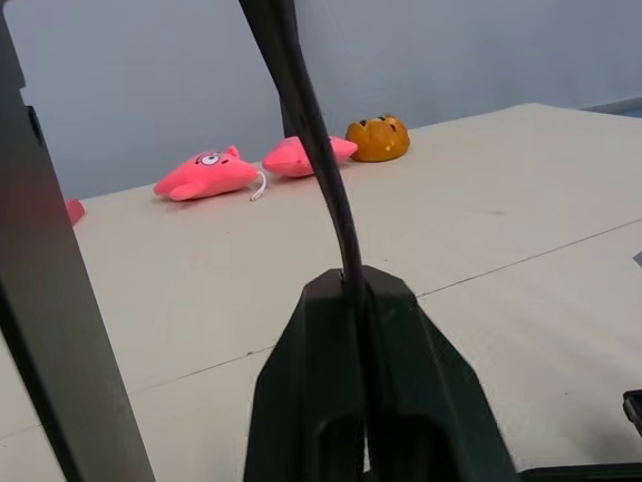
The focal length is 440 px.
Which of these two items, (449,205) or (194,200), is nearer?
(449,205)

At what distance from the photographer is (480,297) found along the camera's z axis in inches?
10.60

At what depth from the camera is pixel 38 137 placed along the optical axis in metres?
0.076

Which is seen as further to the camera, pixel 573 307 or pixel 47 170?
pixel 573 307

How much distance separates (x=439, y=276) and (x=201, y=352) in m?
0.161

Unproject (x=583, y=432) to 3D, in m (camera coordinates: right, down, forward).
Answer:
(0.107, 0.078, 0.176)

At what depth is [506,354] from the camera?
0.222 m

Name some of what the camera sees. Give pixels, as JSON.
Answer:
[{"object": "thin dark strap", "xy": [297, 96]}]

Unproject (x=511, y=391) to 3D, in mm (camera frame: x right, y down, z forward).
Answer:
(87, 69, 200)

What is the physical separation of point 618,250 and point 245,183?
1.173 feet

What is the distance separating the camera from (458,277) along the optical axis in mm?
293

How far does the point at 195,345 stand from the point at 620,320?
0.238m

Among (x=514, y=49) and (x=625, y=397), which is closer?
(x=625, y=397)

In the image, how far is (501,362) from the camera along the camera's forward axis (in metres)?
0.217

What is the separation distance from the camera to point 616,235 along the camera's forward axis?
317 mm

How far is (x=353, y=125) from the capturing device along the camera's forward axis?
566 millimetres

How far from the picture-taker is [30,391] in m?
0.056

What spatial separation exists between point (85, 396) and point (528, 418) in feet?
0.585
